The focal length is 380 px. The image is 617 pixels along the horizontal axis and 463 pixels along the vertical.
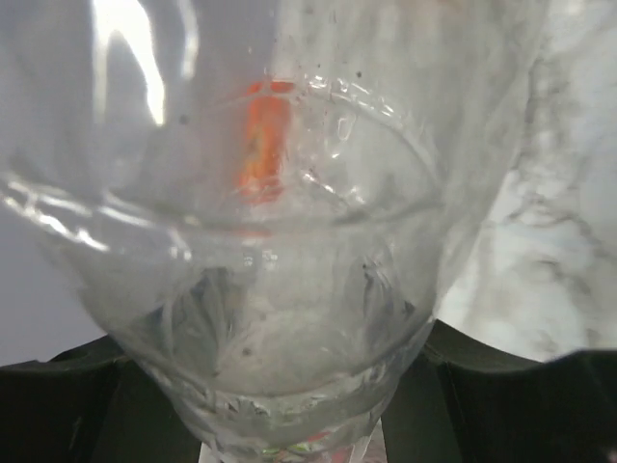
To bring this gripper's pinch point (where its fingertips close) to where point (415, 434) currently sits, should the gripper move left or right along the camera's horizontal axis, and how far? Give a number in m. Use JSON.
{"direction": "right", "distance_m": 0.028}

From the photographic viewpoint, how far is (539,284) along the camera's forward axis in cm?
27.9

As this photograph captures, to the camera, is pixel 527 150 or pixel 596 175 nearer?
pixel 596 175

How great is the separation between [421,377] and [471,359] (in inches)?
0.42

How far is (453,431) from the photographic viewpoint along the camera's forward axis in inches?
2.39

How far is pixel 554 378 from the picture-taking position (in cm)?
3.8

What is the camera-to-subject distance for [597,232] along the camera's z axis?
0.251 meters

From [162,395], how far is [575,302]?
0.918 feet

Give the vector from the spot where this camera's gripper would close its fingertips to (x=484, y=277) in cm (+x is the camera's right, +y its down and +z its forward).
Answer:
(15.1, 1.6, 16.5)

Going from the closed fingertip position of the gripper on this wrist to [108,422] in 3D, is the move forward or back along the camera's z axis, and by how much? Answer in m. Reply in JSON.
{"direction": "back", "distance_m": 0.087}

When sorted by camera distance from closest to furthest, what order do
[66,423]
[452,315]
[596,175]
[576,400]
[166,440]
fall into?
[576,400] < [66,423] < [166,440] < [596,175] < [452,315]

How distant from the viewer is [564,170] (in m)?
0.268

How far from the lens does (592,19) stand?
25.9cm

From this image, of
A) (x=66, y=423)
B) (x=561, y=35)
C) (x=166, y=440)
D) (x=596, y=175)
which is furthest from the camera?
(x=561, y=35)

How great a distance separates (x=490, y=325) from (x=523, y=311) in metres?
0.031

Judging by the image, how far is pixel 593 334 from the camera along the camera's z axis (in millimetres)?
251

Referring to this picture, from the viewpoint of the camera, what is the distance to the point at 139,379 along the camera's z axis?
7.3 cm

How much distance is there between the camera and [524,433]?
0.143 feet

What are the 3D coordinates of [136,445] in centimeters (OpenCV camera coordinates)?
(-3.4, 4.1, 7.3)

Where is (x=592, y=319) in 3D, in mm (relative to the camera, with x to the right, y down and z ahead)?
(190, 56, 251)

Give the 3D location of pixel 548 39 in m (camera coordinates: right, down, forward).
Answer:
(0.178, -0.148, 0.281)

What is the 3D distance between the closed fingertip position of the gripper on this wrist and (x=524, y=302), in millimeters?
221

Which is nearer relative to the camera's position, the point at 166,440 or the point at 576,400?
the point at 576,400

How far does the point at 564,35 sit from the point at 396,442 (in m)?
0.312

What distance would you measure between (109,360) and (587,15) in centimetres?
34.7

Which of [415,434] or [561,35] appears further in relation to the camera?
[561,35]
